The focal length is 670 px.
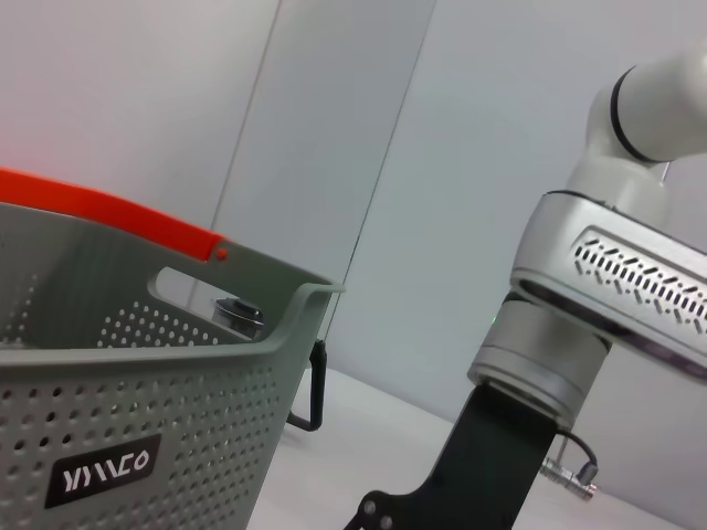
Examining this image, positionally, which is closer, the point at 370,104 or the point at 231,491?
the point at 231,491

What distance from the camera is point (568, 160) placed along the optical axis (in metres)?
0.937

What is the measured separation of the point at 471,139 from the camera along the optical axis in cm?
99.9

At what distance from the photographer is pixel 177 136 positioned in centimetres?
63.5

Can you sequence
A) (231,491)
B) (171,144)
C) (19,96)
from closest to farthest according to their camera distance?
(231,491) → (19,96) → (171,144)

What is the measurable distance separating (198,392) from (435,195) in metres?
0.736

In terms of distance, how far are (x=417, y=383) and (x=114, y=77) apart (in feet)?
2.054

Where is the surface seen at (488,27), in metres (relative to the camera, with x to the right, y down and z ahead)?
(0.210, -0.359, 1.003)

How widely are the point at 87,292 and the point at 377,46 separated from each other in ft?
1.827

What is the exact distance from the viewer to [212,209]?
28.01 inches

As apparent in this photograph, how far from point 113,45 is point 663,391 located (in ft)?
2.443

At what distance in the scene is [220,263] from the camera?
1.663 feet

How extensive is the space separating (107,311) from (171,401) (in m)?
0.249

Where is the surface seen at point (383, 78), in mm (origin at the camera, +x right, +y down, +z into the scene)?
(53, -273, 965)

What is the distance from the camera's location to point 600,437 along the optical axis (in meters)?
0.883

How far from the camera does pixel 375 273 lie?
1.046 metres

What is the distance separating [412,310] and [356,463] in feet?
1.196

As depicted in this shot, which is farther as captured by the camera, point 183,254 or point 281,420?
point 183,254

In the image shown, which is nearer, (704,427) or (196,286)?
(196,286)

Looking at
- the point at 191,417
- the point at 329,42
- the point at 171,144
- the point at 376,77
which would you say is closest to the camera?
the point at 191,417

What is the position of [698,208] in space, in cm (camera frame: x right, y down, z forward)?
(45.1, -7.9, 87.1)

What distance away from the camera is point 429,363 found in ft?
3.265

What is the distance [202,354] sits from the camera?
30.9cm
